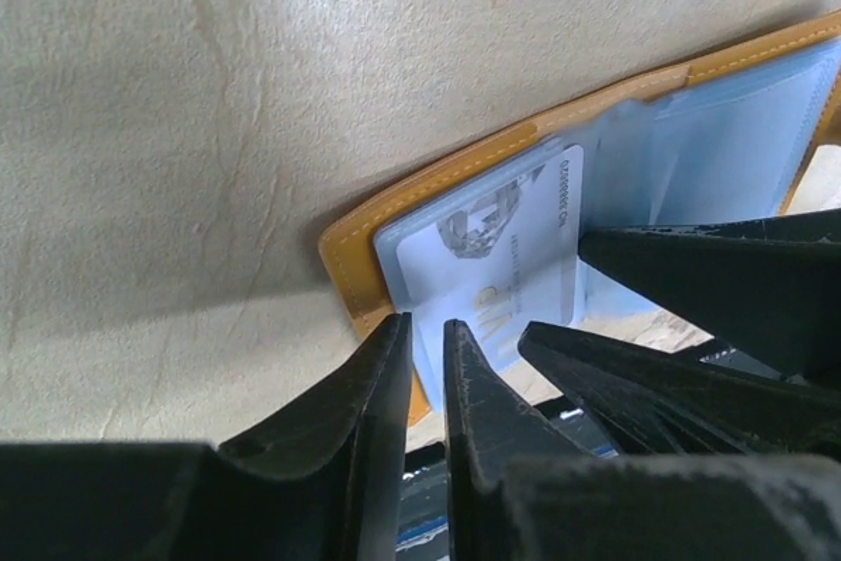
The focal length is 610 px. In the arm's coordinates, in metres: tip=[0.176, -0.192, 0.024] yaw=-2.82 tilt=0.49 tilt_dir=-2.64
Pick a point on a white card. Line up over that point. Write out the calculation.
White card: at (488, 262)
Going straight down, the gripper lands at: (406, 294)
Offset right in the image ≈ 0.024 m
Offset up in the image ≈ 0.000 m
Image right, in the arm's axes = (cos(yaw), sin(yaw)) = (cos(-2.82), sin(-2.82)) = (-0.949, -0.316)
Image up, in the arm's axes = (-sin(yaw), cos(yaw)) = (0.316, -0.949)
Move = offset right * image right + offset up * image up = 0.024 * (-0.949, -0.316) + 0.000 * (0.316, -0.949) = (-0.023, -0.008) m
Target = tip + move = (0.176, -0.192) + (-0.023, -0.008) = (0.153, -0.200) m
Length of the move = sqrt((-0.023)^2 + (-0.008)^2) = 0.024 m
Lined up before the move (within 0.02 m)? 0.024 >= 0.02, so no
